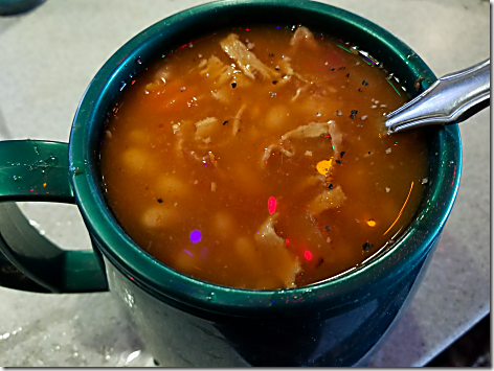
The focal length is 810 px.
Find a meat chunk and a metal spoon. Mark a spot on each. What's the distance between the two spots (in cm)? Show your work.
Meat chunk: at (277, 253), depth ~ 21.6 cm
Metal spoon: at (446, 100), depth ~ 22.4 cm
Gap in the image plane ~ 6.2 cm
Depth gap = 22.4 - 21.6 = 0.8 cm
Distance = sqrt(gap in the image plane**2 + depth gap**2) = sqrt(6.2**2 + 0.8**2) = 6.3 cm
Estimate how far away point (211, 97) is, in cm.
24.8
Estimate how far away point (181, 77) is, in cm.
25.5
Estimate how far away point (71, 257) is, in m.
0.264
